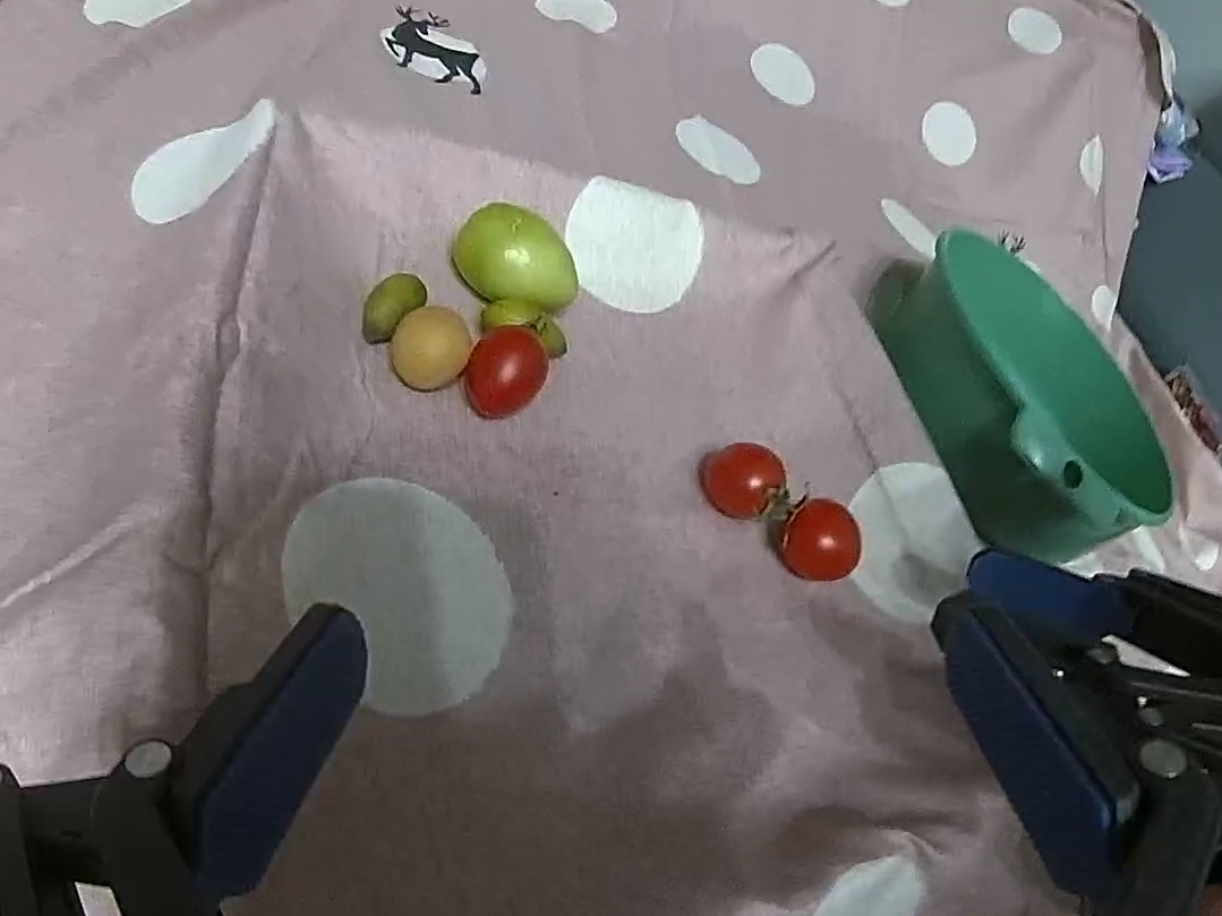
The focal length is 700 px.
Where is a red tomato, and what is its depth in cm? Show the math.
Pixel: (506, 370)
Opposite edges: (464, 391), (545, 350)
Size in the image = sqrt((545 - 464)^2 + (391 - 350)^2) = 91 px
Physical size ≈ 2.9 cm
Distance = focal length * physical size / size in the image = 700 * 2.9 / 91 = 22.3 cm
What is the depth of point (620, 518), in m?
0.23
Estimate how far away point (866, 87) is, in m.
0.61
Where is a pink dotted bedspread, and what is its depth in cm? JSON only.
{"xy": [658, 845], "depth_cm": 15.9}
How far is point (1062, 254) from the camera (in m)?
0.67
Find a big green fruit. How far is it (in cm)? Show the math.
Pixel: (506, 253)
Opposite edges: (453, 243), (575, 265)
Size in the image = sqrt((575 - 453)^2 + (265 - 243)^2) = 124 px
Physical size ≈ 4.6 cm
Distance = focal length * physical size / size in the image = 700 * 4.6 / 124 = 26.0 cm
